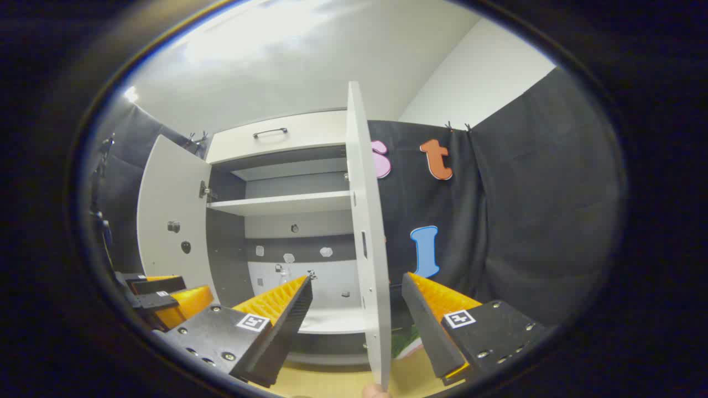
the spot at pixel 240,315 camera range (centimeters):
6.4
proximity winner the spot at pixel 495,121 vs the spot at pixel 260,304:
spot at pixel 260,304
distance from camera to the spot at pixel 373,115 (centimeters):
219.2
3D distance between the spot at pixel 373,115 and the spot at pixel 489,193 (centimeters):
197.3
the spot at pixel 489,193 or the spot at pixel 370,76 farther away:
spot at pixel 370,76
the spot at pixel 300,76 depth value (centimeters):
130.2
